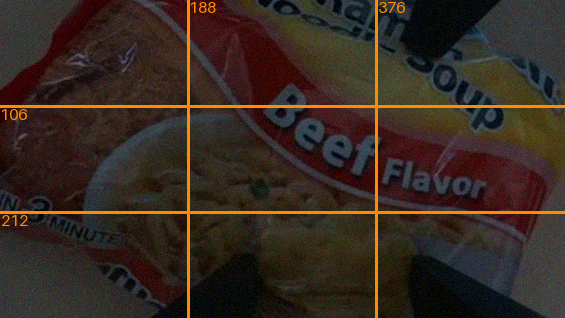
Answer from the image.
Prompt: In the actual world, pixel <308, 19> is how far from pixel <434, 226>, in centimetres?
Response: Approx. 5.6 cm

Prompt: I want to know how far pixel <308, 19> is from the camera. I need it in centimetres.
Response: Approx. 11.0 cm

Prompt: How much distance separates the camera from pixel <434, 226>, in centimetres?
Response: Approx. 10.8 cm

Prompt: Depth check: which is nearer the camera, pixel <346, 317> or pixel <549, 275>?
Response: Pixel <346, 317>

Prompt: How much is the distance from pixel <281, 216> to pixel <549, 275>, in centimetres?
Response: Approx. 8.4 cm

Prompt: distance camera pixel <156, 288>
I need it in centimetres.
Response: Approx. 10.4 cm

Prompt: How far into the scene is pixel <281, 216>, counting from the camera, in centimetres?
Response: Approx. 10.6 cm

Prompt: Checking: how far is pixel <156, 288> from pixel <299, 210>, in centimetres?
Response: Approx. 3.7 cm

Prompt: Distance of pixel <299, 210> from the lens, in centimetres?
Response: Approx. 10.7 cm

